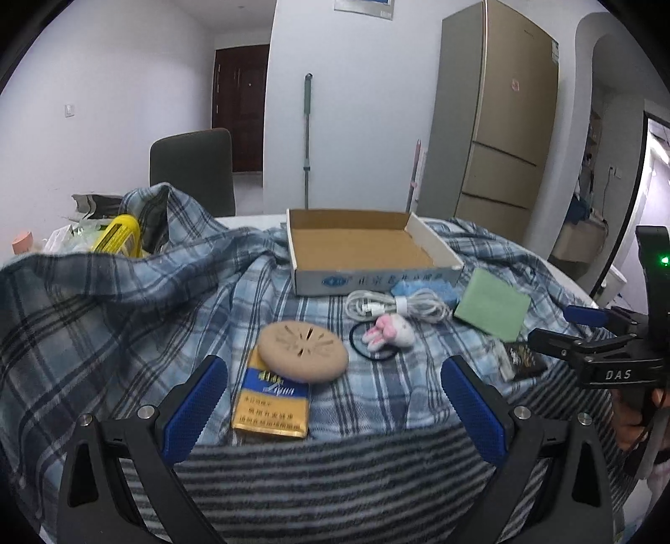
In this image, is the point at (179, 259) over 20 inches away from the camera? nope
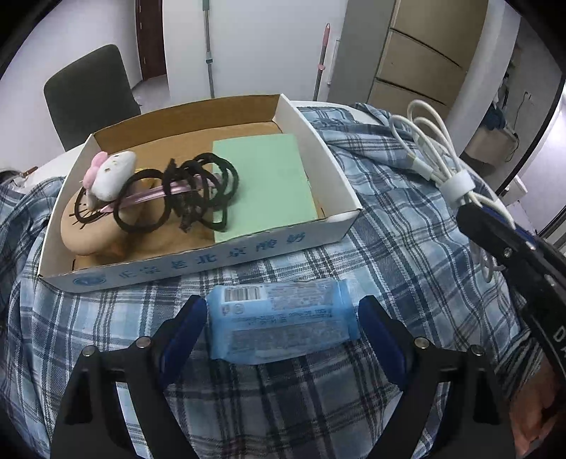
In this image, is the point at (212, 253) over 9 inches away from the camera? nope
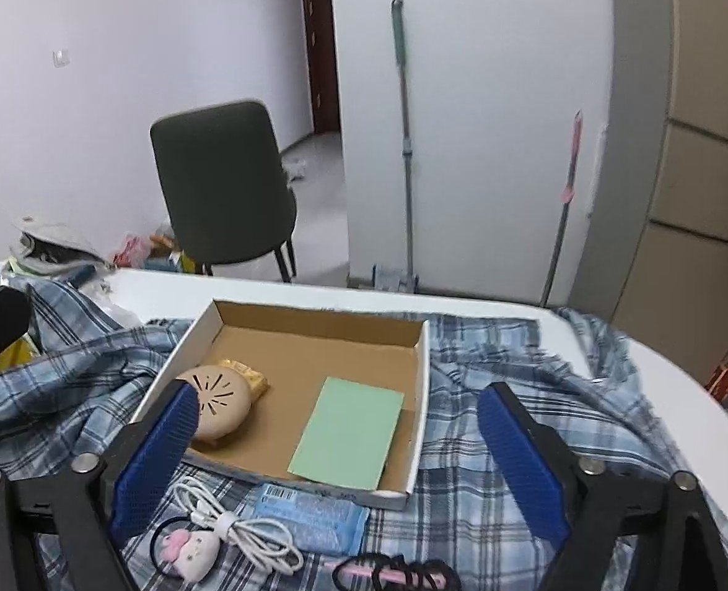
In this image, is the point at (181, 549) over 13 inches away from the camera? nope
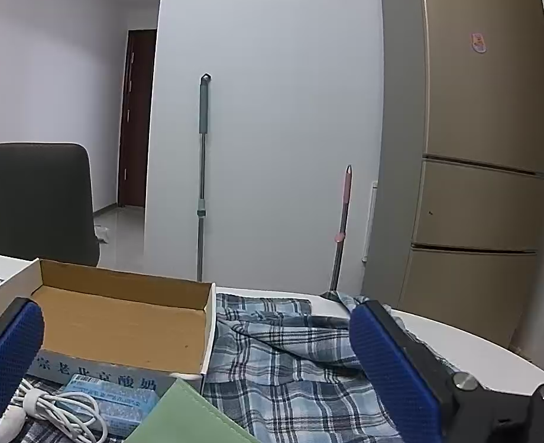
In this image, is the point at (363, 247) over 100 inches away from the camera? nope
